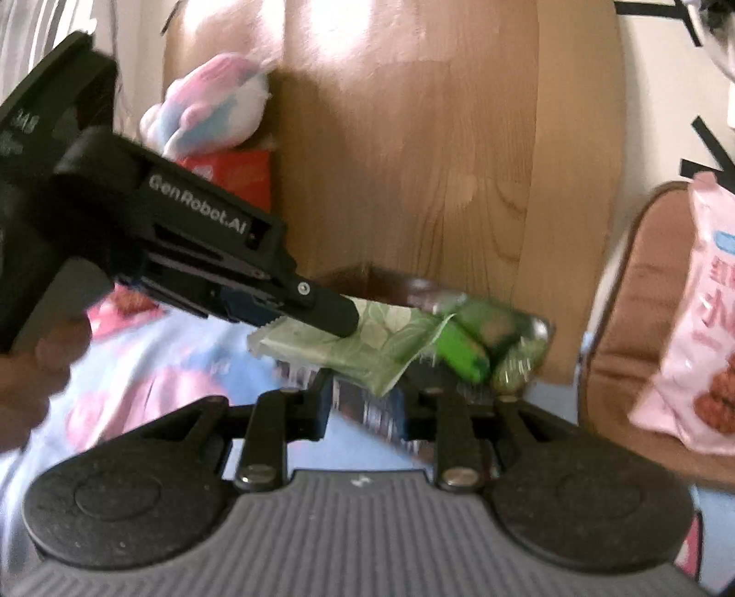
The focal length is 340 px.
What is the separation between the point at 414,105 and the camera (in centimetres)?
31.4

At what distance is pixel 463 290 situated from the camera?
1.237 feet

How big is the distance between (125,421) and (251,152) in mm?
336

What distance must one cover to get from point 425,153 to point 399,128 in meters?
0.040

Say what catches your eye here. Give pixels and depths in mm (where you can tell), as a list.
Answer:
- plush toy [207, 110]: 311 mm
- brown cushion [630, 294]: 265 mm
- red box [230, 175]: 366 mm
- wooden headboard [414, 138]: 330 mm
- pink snack bag [694, 331]

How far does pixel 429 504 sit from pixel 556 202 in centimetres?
31.6

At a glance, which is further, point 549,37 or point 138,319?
point 138,319

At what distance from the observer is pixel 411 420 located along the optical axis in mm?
89

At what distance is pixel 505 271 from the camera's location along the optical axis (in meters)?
0.342

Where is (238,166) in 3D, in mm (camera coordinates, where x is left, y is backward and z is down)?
(147, -374, -156)

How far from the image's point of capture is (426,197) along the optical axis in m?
0.351

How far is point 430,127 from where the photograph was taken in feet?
1.035

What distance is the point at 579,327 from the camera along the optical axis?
31.8 centimetres

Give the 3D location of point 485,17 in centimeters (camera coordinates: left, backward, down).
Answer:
(-12.3, -23.4, -27.2)

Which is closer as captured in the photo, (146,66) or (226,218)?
(226,218)

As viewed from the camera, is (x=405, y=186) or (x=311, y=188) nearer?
(x=405, y=186)

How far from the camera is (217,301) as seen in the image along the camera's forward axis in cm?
19.5

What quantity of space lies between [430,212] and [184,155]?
0.293 metres
